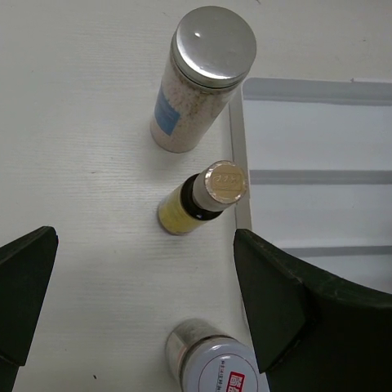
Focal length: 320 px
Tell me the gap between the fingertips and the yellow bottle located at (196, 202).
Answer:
7.7 cm.
